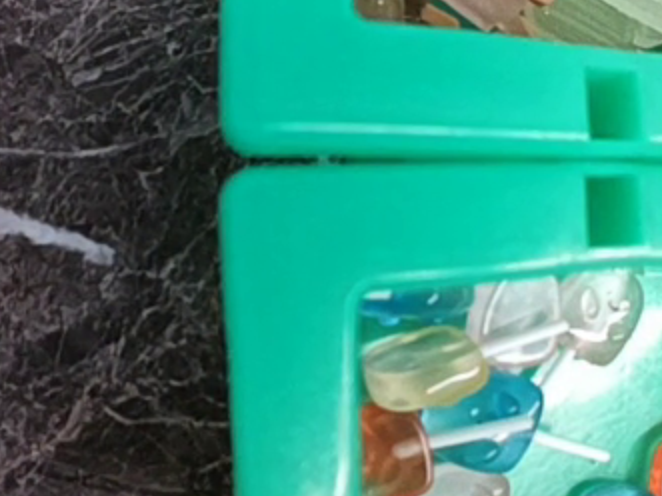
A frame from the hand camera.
Which is closer: pixel (267, 137), pixel (89, 119)?
pixel (267, 137)
Is pixel (659, 169) less than 5 inches from the camera?
yep
please estimate depth for pixel (577, 303)
(in inches) A rough figure will do. Leave out the unit.
5
Pixel (465, 391) further away than pixel (113, 331)?
nope
